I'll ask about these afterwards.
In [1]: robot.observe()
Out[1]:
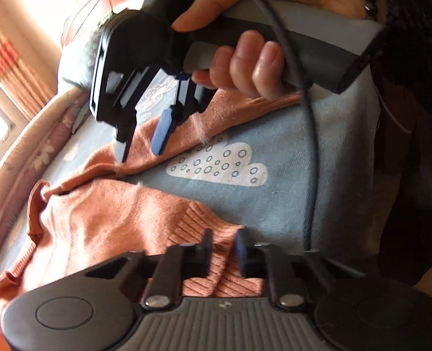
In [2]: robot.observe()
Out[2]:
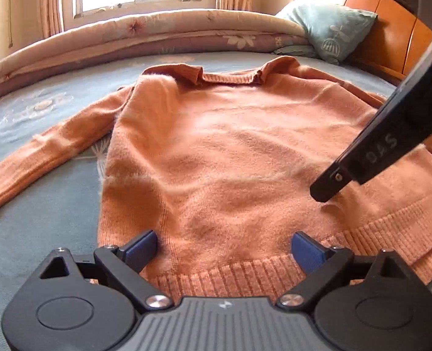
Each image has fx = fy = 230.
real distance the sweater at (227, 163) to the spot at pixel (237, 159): 13 millimetres
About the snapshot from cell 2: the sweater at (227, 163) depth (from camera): 220 millimetres
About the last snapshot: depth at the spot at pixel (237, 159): 227 millimetres
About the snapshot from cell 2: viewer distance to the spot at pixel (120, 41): 789 millimetres
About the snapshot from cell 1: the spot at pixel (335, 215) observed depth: 138 millimetres
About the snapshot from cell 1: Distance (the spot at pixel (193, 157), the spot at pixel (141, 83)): 116 millimetres
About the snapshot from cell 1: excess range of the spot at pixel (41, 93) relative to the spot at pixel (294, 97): 1498 millimetres
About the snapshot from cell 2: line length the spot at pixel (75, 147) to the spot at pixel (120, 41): 804 millimetres
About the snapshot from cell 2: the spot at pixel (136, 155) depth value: 187 millimetres
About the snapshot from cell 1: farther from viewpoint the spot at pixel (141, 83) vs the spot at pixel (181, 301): The spot at pixel (141, 83)
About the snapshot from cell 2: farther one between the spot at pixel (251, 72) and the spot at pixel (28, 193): The spot at pixel (251, 72)
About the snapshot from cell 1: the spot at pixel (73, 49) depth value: 874 millimetres
